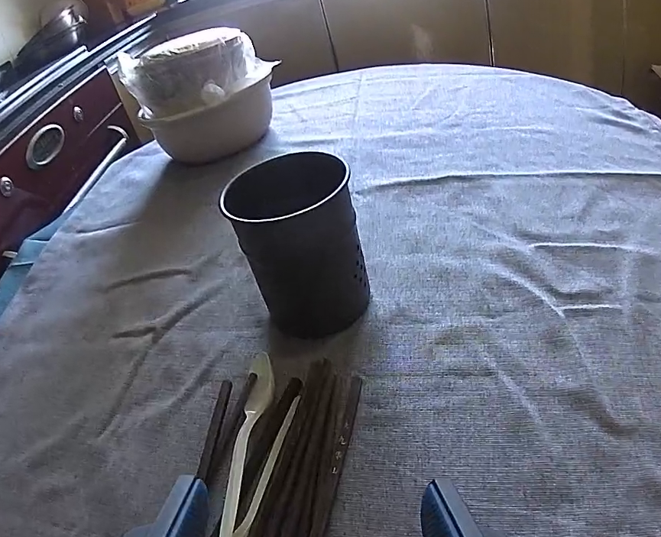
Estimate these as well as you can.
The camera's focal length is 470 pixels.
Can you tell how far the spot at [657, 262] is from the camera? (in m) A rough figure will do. 0.31 m
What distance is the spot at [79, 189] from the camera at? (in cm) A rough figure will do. 73 cm
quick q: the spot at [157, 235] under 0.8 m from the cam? yes
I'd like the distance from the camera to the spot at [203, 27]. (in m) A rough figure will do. 1.13 m
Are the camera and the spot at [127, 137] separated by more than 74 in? no
